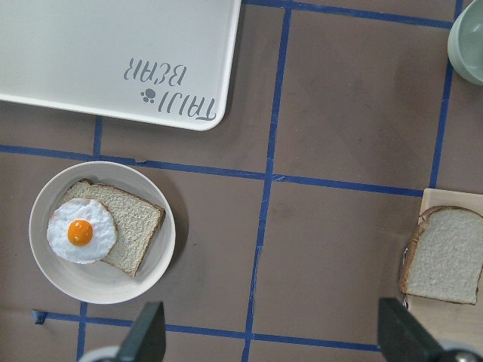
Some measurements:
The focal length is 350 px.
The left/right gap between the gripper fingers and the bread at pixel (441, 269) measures 273 millimeters to the right.
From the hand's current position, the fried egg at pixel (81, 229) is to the left.
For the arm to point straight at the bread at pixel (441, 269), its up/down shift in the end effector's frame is 108 millimeters down.
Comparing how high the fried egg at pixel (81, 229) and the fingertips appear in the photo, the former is higher.
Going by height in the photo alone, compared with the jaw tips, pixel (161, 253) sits higher.
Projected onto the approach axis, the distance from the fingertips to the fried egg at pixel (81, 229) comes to 310 millimeters.
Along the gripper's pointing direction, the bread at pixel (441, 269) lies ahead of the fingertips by 335 millimeters.
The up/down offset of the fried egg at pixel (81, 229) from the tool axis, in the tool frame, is 43 millimeters down.
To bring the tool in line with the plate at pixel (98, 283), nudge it left.
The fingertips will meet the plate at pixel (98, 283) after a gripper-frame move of 223 millimeters to the left, 128 millimeters down and 335 millimeters forward.
